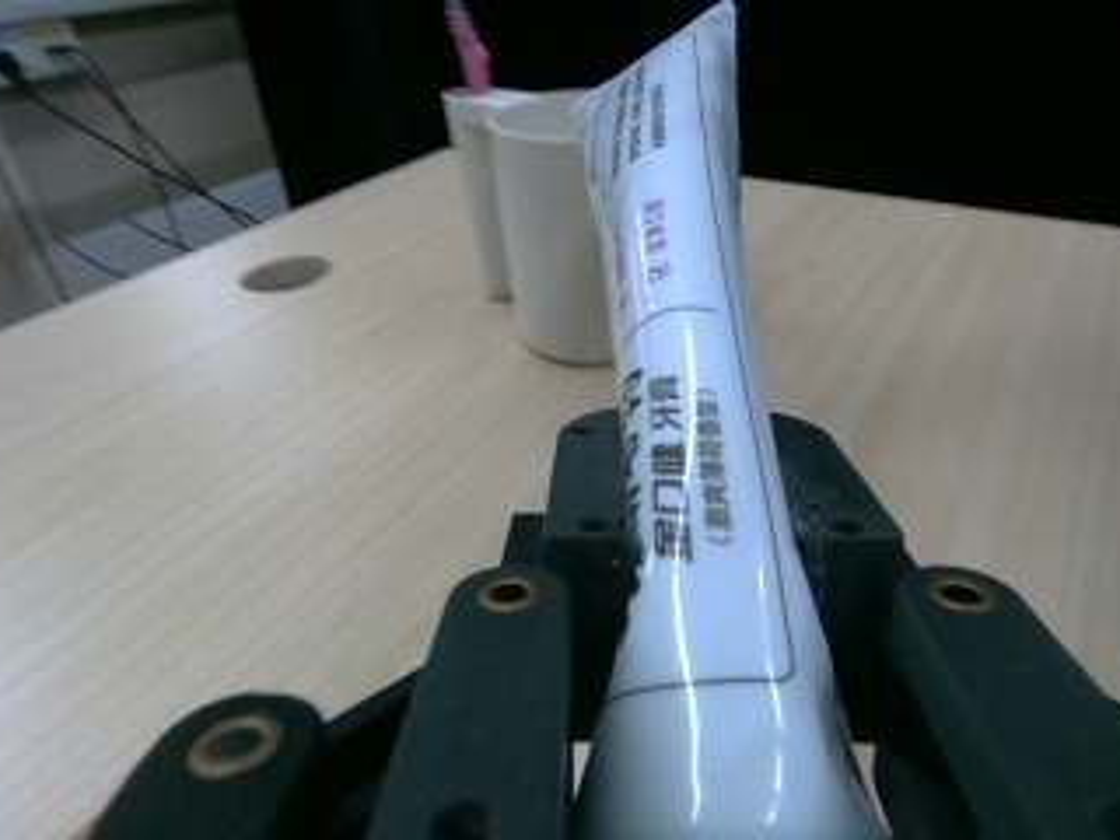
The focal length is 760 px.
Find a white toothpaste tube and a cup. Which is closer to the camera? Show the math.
White toothpaste tube: at (722, 747), depth ≈ 6.7 cm
Cup: at (516, 138), depth ≈ 27.0 cm
Depths: 6.7 < 27.0
Closer to the camera: white toothpaste tube
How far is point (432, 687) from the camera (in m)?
0.061
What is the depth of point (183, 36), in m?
1.433
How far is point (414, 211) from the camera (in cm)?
49.7
